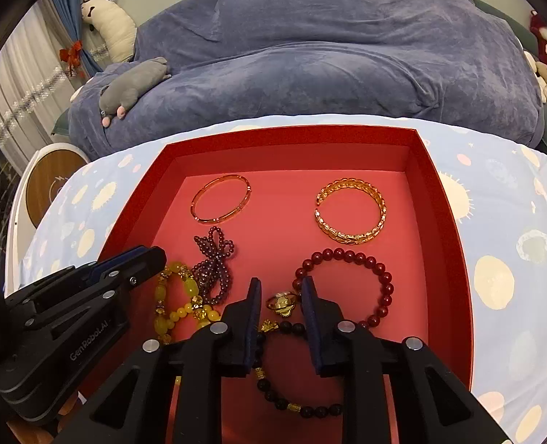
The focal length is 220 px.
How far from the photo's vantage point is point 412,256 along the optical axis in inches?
5.34

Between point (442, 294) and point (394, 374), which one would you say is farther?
point (442, 294)

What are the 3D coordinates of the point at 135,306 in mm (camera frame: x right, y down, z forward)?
(-121, 73, 159)

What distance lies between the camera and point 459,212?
146 mm

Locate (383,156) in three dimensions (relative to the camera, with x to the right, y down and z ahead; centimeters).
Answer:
(9.6, -5.9, 17.5)

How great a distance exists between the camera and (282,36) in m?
0.75

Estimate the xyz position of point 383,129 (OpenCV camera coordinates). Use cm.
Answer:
(8.8, -7.6, 15.5)

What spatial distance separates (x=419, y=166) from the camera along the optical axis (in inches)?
5.60

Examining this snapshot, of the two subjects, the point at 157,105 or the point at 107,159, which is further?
the point at 157,105

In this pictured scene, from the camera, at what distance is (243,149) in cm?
20.2

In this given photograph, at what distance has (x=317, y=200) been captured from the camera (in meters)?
0.18

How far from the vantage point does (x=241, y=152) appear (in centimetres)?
20.6

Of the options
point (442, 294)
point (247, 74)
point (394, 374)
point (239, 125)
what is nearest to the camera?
point (394, 374)

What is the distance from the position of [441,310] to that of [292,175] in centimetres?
16.6

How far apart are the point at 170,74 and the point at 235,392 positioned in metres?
1.41

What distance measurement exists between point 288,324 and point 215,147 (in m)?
0.17

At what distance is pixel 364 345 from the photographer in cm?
6.3

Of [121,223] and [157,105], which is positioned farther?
[157,105]

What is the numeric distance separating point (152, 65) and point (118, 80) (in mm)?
213

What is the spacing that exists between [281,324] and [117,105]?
1134mm

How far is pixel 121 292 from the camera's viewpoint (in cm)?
9.0

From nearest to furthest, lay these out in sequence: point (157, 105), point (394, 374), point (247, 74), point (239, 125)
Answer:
point (394, 374), point (239, 125), point (247, 74), point (157, 105)

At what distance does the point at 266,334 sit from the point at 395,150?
0.18 meters
